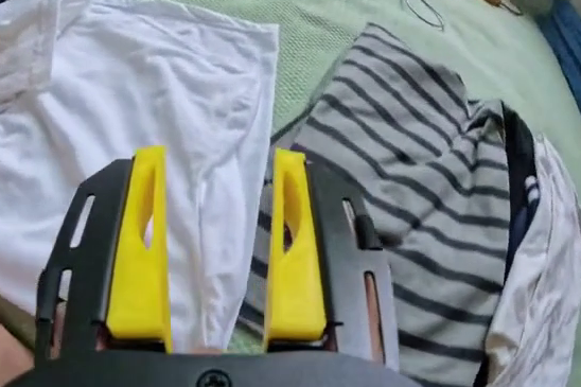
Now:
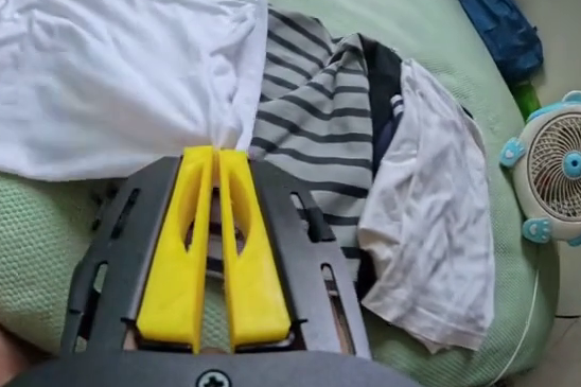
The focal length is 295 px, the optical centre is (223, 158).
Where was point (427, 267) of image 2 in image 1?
[527, 371]
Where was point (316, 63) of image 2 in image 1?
[455, 126]
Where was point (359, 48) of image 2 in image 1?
[501, 116]
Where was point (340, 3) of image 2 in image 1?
[466, 57]
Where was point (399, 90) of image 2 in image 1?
[533, 171]
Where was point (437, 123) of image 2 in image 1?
[563, 213]
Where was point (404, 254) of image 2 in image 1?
[518, 359]
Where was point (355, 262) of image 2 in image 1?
[476, 365]
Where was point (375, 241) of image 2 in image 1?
[500, 345]
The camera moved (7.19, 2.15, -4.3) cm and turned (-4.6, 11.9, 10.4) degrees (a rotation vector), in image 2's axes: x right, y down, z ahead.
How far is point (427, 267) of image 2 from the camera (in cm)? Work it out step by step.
Same point in image 1: (527, 371)
Lens distortion: too large to triangulate
Estimated depth ≈ 25.7 cm
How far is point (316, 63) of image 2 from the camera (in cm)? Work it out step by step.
Same point in image 1: (455, 126)
Lens distortion: too large to triangulate
Estimated depth ≈ 36.6 cm
